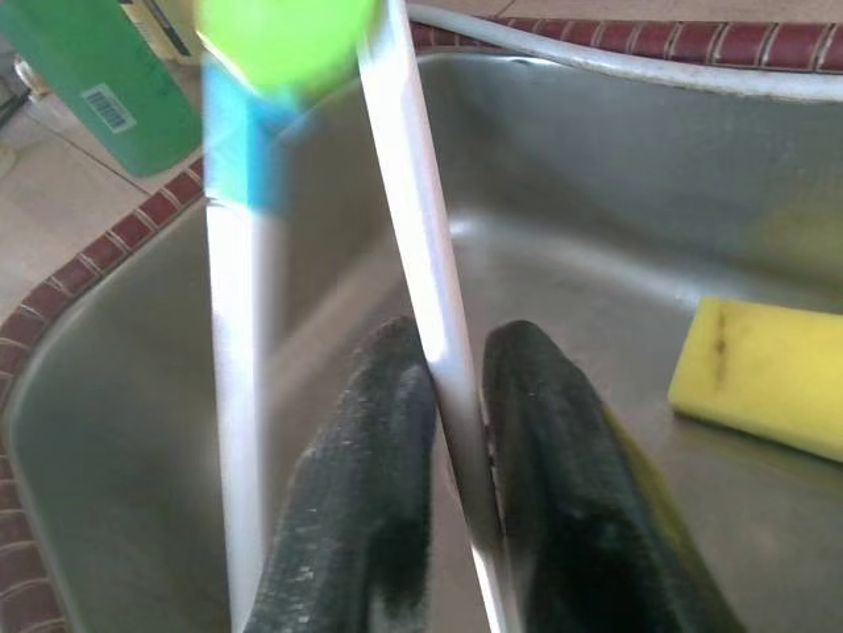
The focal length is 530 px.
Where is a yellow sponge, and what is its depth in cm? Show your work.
Position in the image: (764, 375)
Edges: (754, 435), (773, 306)
Span in the image = sqrt((773 - 754)**2 + (435 - 306)**2) = 130 px
Physical span ~ 6.7 cm
Distance = focal length * physical span / span in the image = 530 * 6.7 / 130 = 27.3 cm
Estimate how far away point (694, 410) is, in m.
0.266
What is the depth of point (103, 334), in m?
0.297
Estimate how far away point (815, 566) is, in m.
0.226
